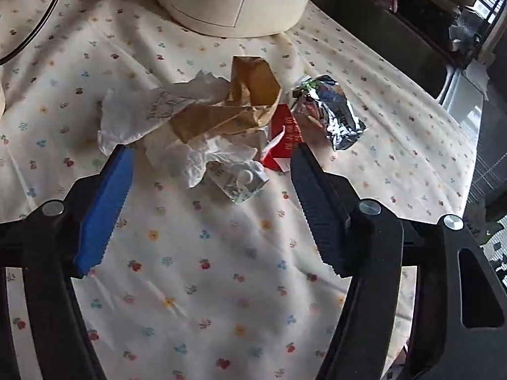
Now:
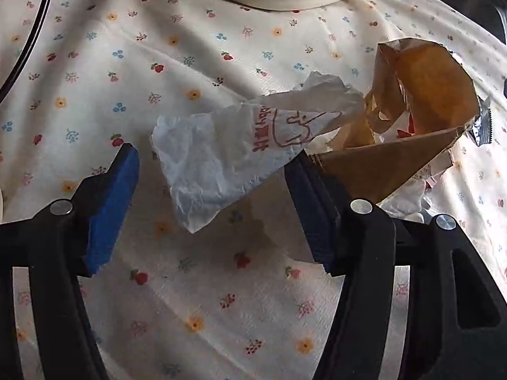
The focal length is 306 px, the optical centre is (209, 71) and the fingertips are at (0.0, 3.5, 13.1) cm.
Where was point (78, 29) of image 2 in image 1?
[71, 23]
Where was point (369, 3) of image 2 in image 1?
[290, 41]
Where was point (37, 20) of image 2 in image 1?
[47, 11]
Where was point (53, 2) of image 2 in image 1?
[60, 2]
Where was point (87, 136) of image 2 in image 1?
[62, 85]
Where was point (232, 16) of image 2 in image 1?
[173, 33]
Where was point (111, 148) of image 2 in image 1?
[74, 94]
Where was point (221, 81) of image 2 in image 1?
[151, 71]
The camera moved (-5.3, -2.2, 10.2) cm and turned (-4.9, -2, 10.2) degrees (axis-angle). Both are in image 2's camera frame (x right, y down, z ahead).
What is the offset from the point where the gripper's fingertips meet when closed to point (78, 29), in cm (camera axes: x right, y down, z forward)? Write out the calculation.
In image 1: (71, 23)
Lens distortion: too large to triangulate
Depth ~ 20.3 cm
Right of the camera ~ -9.4 cm
Down from the camera ~ -3.0 cm
Offset = (right, down, depth) - fingertips = (-9.4, -3.0, 20.3) - (0.0, 3.5, 13.1) = (-9.4, -6.5, 7.2) cm
Between the fingers? no
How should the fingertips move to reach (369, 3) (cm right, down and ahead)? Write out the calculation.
In image 1: (290, 41)
Lens distortion: too large to triangulate
Depth ~ 26.9 cm
Right of the camera ~ 15.8 cm
Down from the camera ~ -6.7 cm
Offset = (right, down, depth) - fingertips = (15.8, -6.7, 26.9) - (0.0, 3.5, 13.1) = (15.8, -10.2, 13.8) cm
Between the fingers? no
